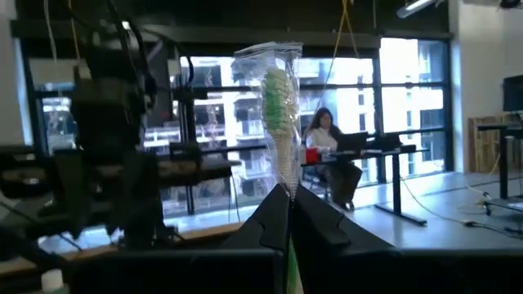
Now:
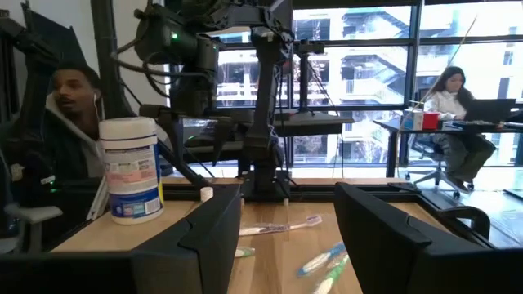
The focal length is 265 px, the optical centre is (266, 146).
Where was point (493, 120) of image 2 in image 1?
[356, 149]
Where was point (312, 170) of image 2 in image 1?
[213, 214]
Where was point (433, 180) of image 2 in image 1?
hidden
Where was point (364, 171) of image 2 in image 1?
hidden
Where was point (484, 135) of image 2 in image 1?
[353, 162]
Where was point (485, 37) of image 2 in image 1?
[340, 85]
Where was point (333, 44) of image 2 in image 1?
[225, 89]
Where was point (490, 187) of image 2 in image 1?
[364, 204]
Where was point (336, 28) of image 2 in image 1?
[226, 74]
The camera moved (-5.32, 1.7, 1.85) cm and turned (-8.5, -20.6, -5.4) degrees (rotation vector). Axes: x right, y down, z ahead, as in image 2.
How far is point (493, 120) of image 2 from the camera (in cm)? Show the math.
Same point in image 1: (356, 149)
Lens distortion: small
Corrected for the turn = (356, 149) rotated by (8.5, 20.6, 5.4) degrees = (486, 121)
Disparity in x = 486 − 493 = -7 px, too small to triangulate
Depth ≈ 211.8 cm
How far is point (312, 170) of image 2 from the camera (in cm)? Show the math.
Same point in image 1: (213, 214)
Lens distortion: small
Corrected for the turn = (213, 214) rotated by (8.5, 20.6, 5.4) degrees = (305, 172)
Disparity in x = 305 − 312 = -7 px, too small to triangulate
Depth ≈ 348.0 cm
